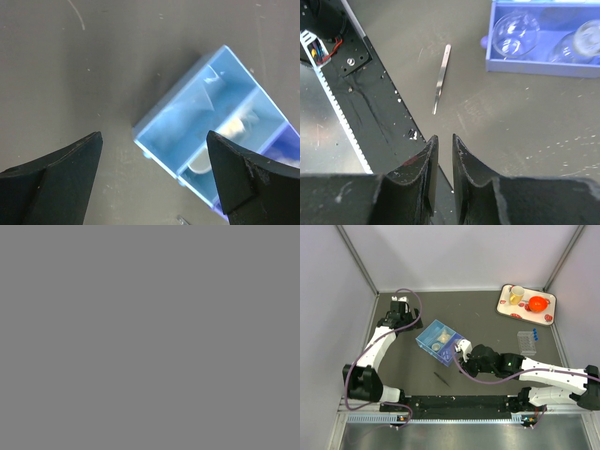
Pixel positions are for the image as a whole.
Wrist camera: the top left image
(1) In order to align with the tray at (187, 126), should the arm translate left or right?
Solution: right
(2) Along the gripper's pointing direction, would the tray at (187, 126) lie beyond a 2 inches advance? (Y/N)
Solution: Y
